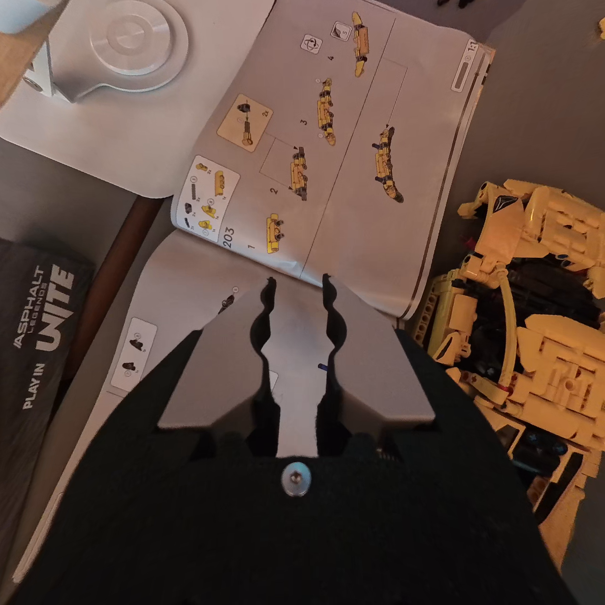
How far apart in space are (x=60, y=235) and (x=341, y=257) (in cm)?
21.6

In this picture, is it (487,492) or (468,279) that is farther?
(468,279)

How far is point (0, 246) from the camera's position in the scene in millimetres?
132

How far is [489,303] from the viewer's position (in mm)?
167

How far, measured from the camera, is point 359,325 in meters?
0.097

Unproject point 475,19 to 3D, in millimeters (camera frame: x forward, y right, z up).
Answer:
(229, 156, 256)

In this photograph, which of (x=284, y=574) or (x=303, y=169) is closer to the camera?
(x=284, y=574)

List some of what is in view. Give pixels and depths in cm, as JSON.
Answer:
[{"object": "open paper instruction booklet", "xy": [376, 212], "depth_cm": 20.0}, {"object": "round disc", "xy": [131, 42], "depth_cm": 20.0}]

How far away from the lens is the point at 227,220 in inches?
7.07

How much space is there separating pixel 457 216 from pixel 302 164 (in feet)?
0.445

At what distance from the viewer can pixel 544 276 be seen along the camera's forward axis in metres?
0.170

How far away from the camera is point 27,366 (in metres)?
0.157

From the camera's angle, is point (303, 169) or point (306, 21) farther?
point (306, 21)

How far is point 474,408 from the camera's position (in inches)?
2.64

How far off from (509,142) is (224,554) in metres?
0.321

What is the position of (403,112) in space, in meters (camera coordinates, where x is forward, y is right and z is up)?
(0.217, 0.086, 0.162)

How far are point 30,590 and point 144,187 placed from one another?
0.225 metres

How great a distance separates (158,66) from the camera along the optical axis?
7.90 inches
